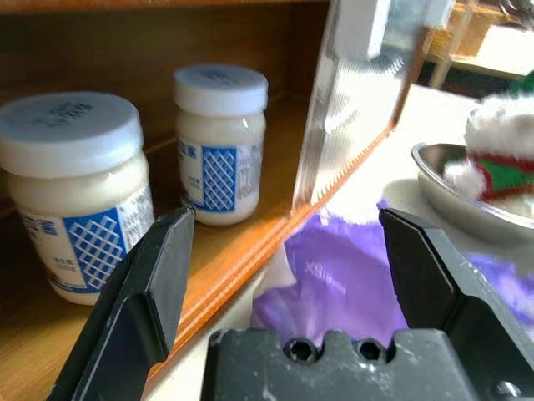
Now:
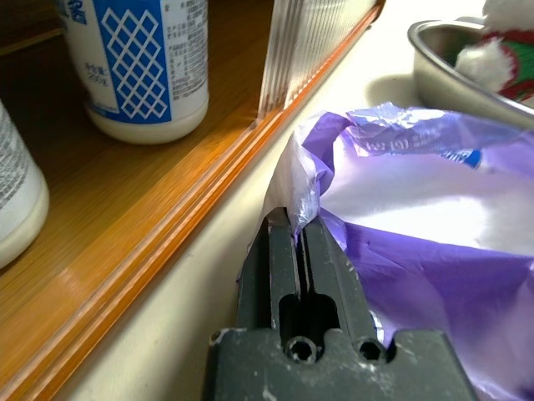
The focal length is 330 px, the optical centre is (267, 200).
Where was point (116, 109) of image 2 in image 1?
[202, 203]
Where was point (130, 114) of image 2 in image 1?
[211, 207]
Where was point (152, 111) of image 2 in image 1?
[224, 206]
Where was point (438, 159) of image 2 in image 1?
hidden
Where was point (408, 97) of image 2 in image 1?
[413, 196]
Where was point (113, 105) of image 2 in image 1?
[200, 201]
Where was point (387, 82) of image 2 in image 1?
[398, 183]
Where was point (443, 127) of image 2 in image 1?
hidden
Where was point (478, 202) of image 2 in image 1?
hidden
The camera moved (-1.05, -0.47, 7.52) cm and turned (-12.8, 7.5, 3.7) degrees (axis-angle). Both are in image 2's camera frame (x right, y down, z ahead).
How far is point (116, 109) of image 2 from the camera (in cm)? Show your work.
Same point in image 1: (202, 203)
Lens distortion: small
Corrected for the turn = (202, 203) rotated by (12.8, -7.5, -3.7) degrees = (151, 133)
Disparity in x = 151 - 116 = 35 px
Pixels from centre = 151 - 267 = -116 px
Depth = (focal length * move right - pixels from centre * move ahead) / disparity = (330 * (-1.05) - (-116) * 7.52) / 35 = (-346.5 - (-872.32)) / 35 = 525.82 / 35 = 15.0 cm
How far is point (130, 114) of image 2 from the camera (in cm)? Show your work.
Same point in image 1: (211, 207)
Lens distortion: small
Corrected for the turn = (211, 207) rotated by (12.8, -7.5, -3.7) degrees = (162, 137)
Disparity in x = 162 - 130 = 32 px
Pixels from centre = 162 - 267 = -105 px
Depth = (focal length * move right - pixels from centre * move ahead) / disparity = (330 * (-1.05) - (-105) * 7.52) / 32 = (-346.5 - (-789.6)) / 32 = 443.1 / 32 = 13.8 cm
